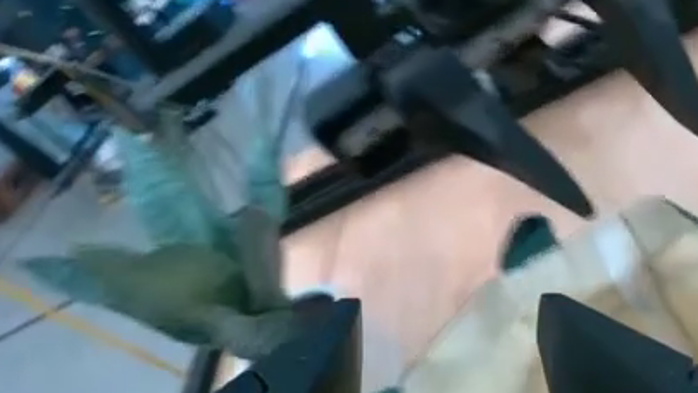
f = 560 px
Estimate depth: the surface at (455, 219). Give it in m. 0.483 meters
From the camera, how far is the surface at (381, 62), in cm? 21.2 centimeters
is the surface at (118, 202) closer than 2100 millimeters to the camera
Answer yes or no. No
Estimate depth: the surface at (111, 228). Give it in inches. 158.2 inches
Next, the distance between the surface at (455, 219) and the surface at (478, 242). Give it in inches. 1.6 inches
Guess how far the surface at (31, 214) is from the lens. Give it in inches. 213.5 inches
